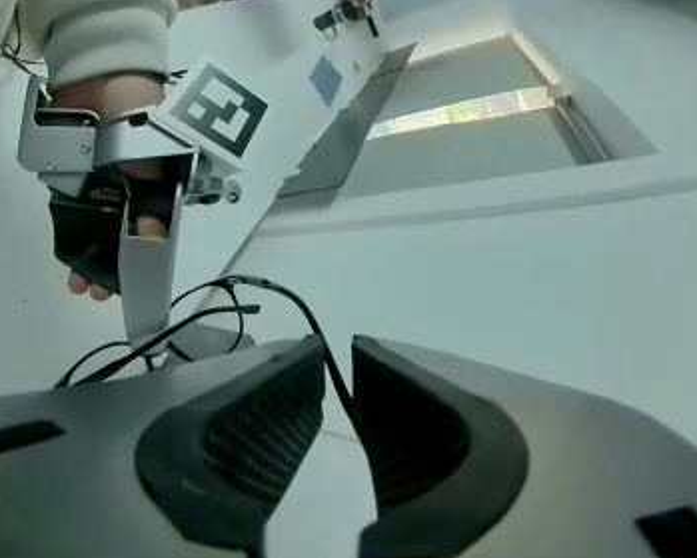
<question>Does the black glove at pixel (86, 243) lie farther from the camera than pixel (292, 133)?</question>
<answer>no</answer>
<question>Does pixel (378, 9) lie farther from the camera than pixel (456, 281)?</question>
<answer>yes</answer>
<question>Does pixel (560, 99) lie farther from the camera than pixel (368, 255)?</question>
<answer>yes</answer>
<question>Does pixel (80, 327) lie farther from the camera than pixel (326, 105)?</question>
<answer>no</answer>
